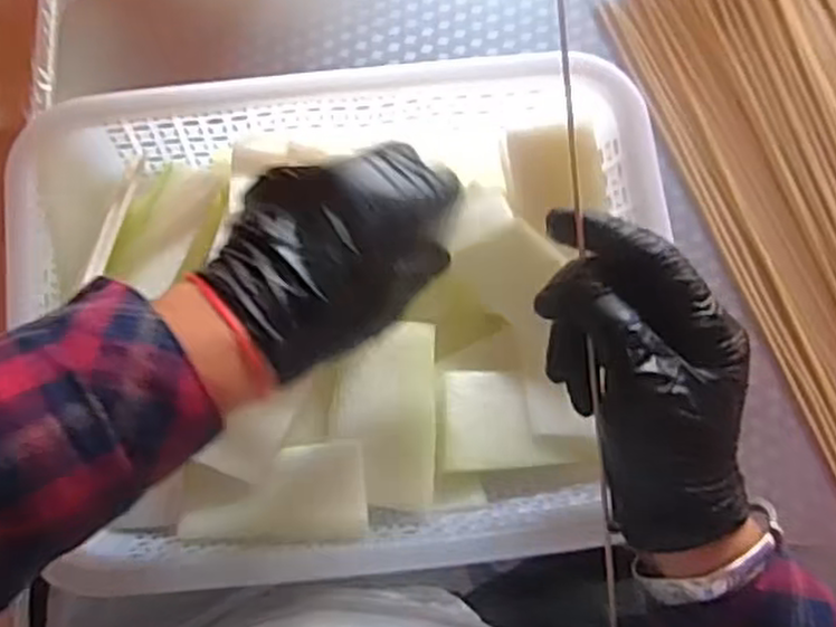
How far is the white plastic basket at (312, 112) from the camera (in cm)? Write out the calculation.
Edges: (6, 229), (672, 229)
True size ≈ 34.3 cm
Apparent size = 672 - 6 = 666 px
Focal length ≈ 820 px
Depth = focal length * true size / apparent size = 820 * 34.3 / 666 = 42.2 cm
